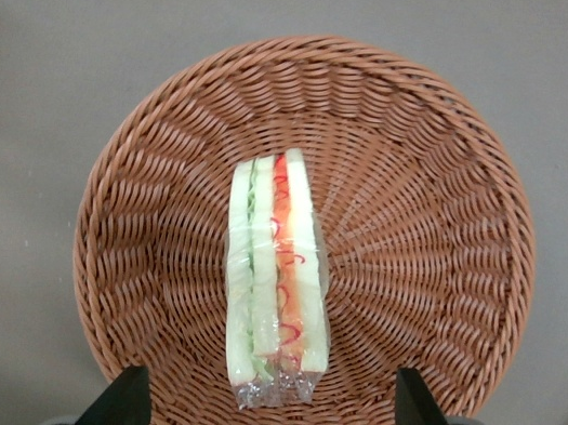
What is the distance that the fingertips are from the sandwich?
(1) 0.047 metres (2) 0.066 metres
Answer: 2
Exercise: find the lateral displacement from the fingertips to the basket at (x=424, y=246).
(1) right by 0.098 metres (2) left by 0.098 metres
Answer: 1
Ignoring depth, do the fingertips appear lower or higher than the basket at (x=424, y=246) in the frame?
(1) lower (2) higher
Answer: 1
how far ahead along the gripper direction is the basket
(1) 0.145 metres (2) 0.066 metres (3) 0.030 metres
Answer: 1
